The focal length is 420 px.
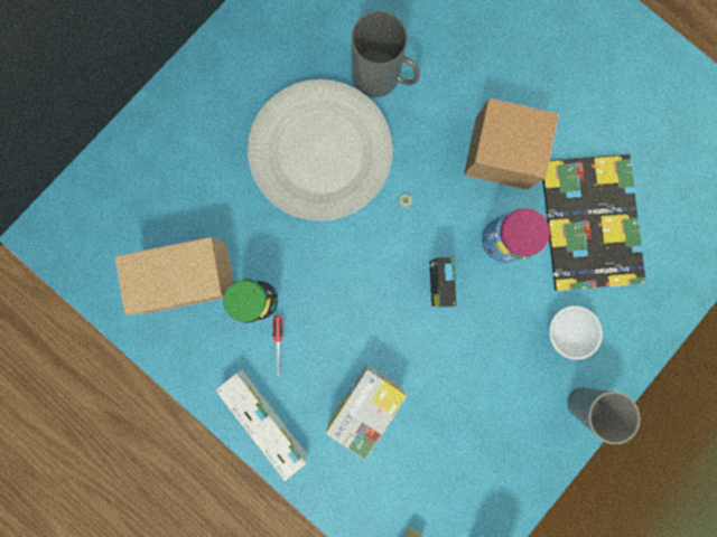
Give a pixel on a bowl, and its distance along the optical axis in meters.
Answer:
[575, 332], 0.741 meters

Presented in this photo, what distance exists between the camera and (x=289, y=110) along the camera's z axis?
752mm

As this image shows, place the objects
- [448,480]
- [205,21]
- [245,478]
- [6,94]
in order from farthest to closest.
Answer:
[245,478], [205,21], [448,480], [6,94]

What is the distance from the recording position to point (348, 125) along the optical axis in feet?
2.491

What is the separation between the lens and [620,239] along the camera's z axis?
2.454ft

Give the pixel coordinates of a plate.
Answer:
[319,150]

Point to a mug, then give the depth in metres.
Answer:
[380,46], 0.754 metres

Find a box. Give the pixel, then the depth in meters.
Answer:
(365, 412), 0.665 meters

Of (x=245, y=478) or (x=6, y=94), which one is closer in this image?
(x=6, y=94)

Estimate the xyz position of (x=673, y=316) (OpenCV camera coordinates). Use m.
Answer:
(0.569, 0.086, 0.750)

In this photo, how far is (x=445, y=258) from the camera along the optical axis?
0.676m

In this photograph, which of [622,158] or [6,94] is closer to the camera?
[6,94]

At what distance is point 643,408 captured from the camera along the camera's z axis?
34.48 inches

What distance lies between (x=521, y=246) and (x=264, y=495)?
3.909 feet

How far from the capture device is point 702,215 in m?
0.763

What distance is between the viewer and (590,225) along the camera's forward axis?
0.749 metres

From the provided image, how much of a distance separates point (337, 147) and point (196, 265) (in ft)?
1.061

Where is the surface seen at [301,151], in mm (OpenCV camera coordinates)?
(-103, -213, 754)

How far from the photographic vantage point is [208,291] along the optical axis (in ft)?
2.143

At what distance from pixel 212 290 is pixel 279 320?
12.7 centimetres

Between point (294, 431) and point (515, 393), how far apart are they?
0.397m
